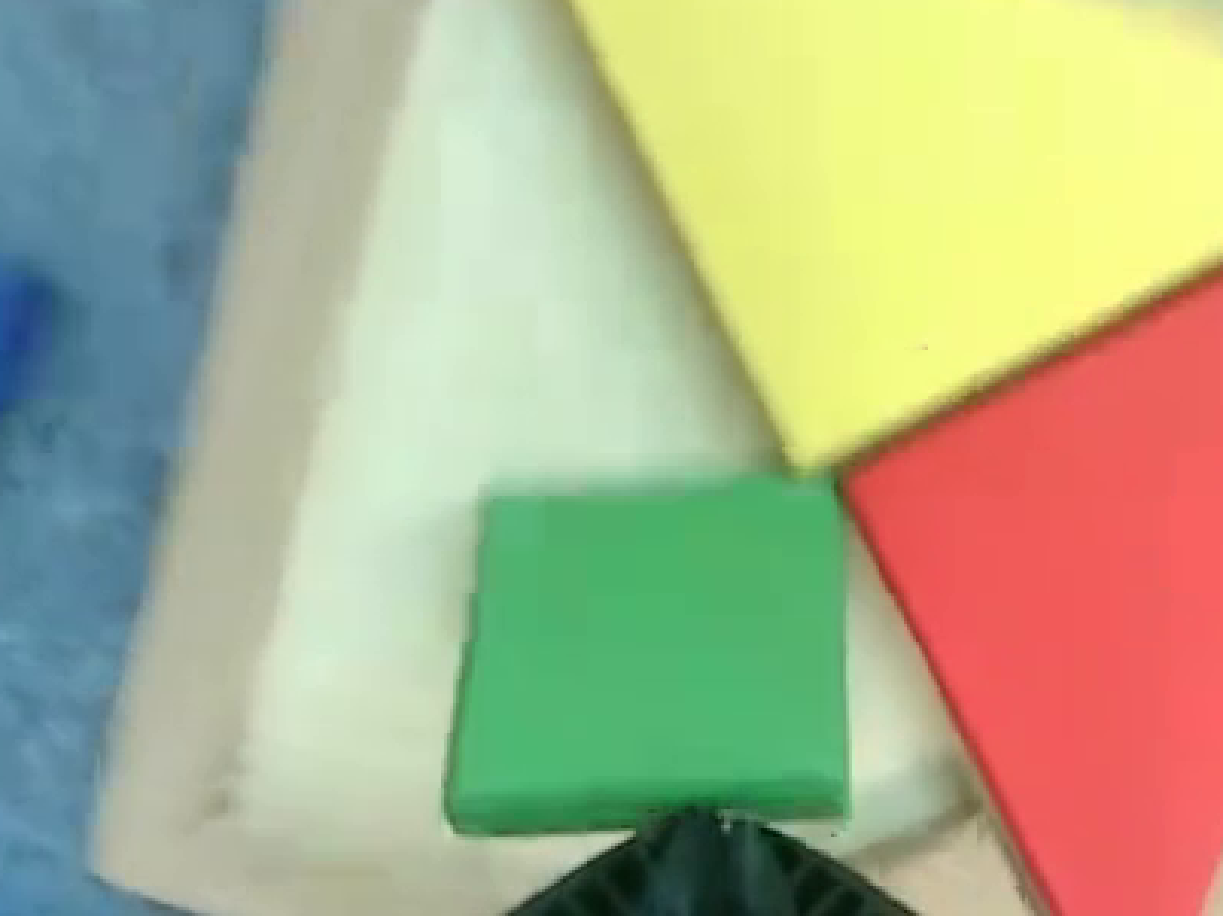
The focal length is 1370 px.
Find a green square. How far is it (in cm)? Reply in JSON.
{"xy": [658, 655], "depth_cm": 12.7}
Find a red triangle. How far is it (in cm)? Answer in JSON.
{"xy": [1145, 622], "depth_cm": 13.7}
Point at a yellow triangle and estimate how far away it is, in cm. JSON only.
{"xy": [938, 165], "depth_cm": 13.1}
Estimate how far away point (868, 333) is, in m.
0.134
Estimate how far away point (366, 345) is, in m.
0.140
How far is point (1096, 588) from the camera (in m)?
0.137
